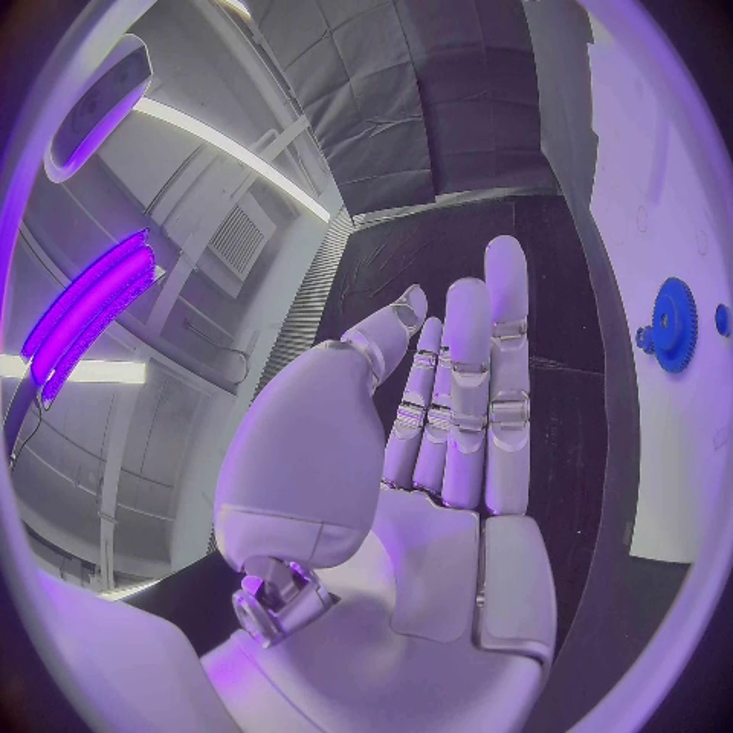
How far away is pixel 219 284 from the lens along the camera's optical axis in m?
1.489

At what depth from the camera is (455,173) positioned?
2.835ft

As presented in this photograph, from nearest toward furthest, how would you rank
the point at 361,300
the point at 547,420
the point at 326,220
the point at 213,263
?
the point at 547,420 < the point at 361,300 < the point at 213,263 < the point at 326,220

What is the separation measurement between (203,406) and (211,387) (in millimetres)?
218

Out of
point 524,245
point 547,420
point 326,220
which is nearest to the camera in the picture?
point 547,420

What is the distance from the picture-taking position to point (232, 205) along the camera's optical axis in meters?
1.273

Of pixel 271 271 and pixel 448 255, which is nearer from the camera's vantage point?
pixel 448 255

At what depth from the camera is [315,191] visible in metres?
2.130

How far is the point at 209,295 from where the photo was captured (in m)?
1.457

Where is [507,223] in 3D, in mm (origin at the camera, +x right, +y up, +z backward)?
(688, 573, -810)

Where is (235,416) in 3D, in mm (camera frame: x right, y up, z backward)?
(-1126, -329, -1529)

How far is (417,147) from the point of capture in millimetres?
768

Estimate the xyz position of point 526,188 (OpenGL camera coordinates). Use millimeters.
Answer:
(822, 753, -756)

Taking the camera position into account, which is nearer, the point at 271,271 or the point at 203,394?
the point at 203,394

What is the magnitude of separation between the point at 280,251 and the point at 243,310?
0.638 metres

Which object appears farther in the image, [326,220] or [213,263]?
[326,220]

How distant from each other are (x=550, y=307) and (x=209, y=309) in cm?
229.0

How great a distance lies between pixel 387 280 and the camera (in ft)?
3.539

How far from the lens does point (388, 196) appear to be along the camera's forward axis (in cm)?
105.9

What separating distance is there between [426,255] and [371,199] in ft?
1.535

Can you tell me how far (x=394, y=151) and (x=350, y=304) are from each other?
705mm

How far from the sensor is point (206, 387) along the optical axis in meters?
1.321

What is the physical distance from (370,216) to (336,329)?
777 mm
